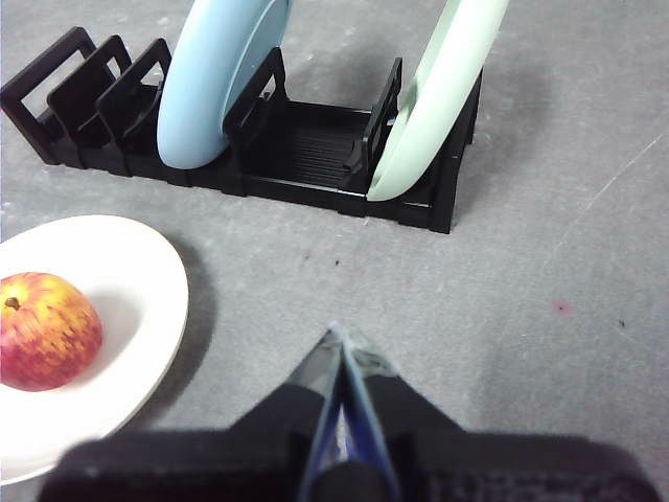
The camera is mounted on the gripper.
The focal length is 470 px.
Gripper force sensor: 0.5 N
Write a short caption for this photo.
A robot gripper reaches over a grey surface near a rack of dishes and a plate of fruit.
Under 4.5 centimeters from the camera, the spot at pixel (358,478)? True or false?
false
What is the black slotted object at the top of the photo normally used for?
It is normally used for holding dishes upright, for storage or while they dry.
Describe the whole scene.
A black rack stands on a grey, speckled surface, holding a light blue dish and a pale green one. To the left, a red and yellow fruit sits on a white plate. The gripper's dark fingers come into view at the bottom.
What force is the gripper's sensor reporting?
The gripper's force sensor is reporting 0.5 N.
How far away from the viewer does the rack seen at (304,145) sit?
43.8 centimeters
